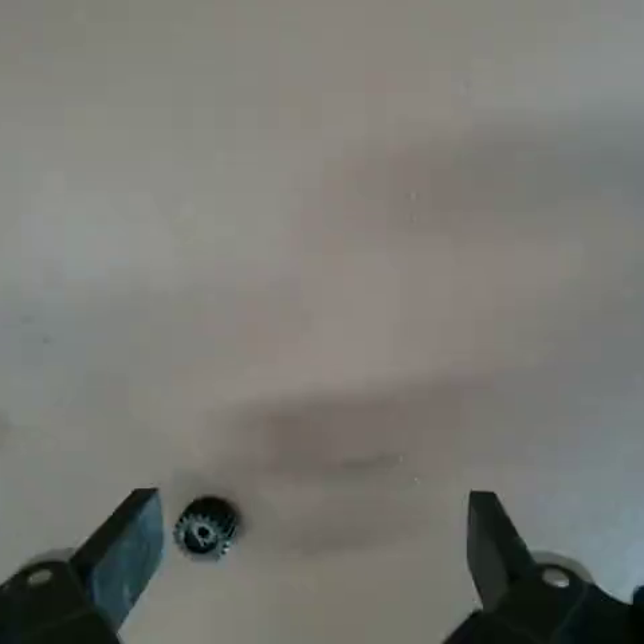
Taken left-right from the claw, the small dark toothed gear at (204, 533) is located 4.6 cm to the left.
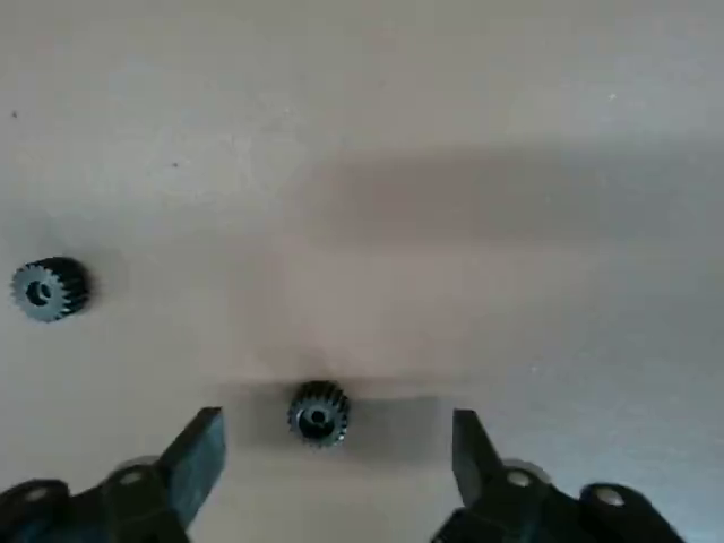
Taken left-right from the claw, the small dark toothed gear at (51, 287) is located 9.9 cm to the left.
